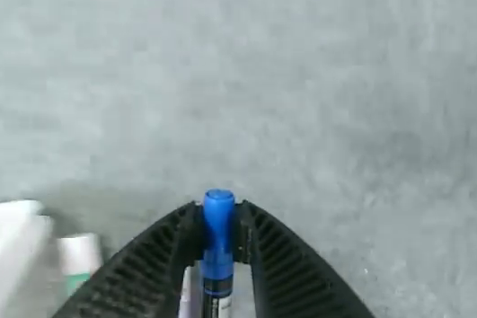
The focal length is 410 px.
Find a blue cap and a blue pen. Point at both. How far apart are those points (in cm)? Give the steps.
Blue cap: at (218, 201), depth: about 13.4 cm
Blue pen: at (216, 265), depth: about 13.6 cm
Difference across the image: about 2.1 cm
Depth difference = 13.6 - 13.4 = 0.2 cm
Straight-line distance = sqrt(difference across the image^2 + depth difference^2) = sqrt(2.1^2 + 0.2^2) = 2.1 cm
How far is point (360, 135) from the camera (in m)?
0.235
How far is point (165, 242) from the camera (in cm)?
11.3
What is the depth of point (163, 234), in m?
0.118
